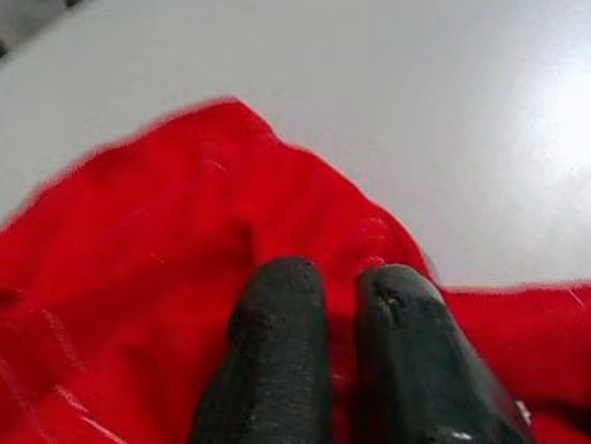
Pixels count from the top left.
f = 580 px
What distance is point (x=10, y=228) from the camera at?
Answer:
Point (x=10, y=228) sits about 22.1 centimetres away.
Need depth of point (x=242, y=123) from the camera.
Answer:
23.8 centimetres from the camera.
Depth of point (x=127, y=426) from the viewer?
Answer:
It's 9.7 centimetres away.
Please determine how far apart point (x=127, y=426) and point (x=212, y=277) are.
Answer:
Roughly 5.6 centimetres in a straight line.
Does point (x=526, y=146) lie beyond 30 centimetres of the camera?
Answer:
nope
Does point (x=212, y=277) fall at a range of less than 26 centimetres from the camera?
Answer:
yep
